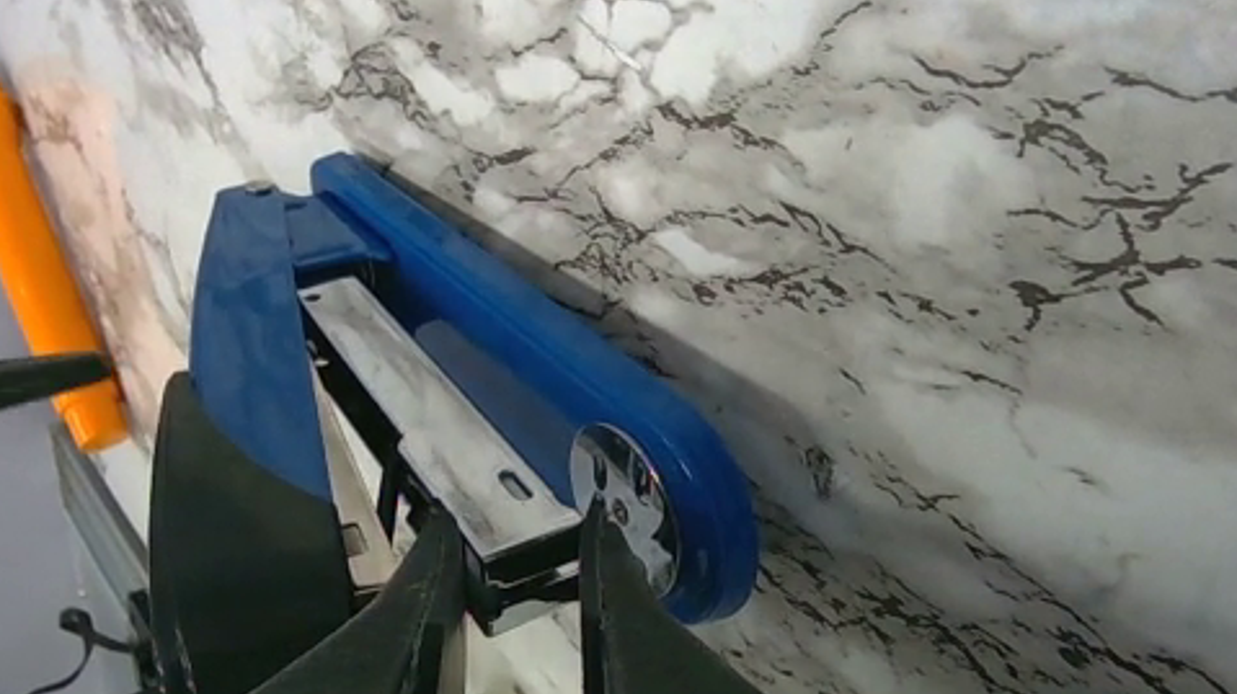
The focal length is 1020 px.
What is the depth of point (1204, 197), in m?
0.099
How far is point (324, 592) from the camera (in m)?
0.144
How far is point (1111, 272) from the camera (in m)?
0.109
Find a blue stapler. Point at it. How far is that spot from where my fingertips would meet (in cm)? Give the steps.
Where the fingertips would meet: pixel (530, 542), depth ≈ 14.9 cm
Blue stapler: pixel (344, 300), depth ≈ 20.4 cm
Forward = object depth - fingertip depth = 20.4 - 14.9 = 5.5 cm
Right of the fingertips ≈ -4.0 cm
Down from the fingertips ≈ -4.1 cm
Distance = sqrt(forward^2 + right^2 + down^2) = sqrt(5.5^2 + (-4.0)^2 + (-4.1)^2) = 7.9 cm
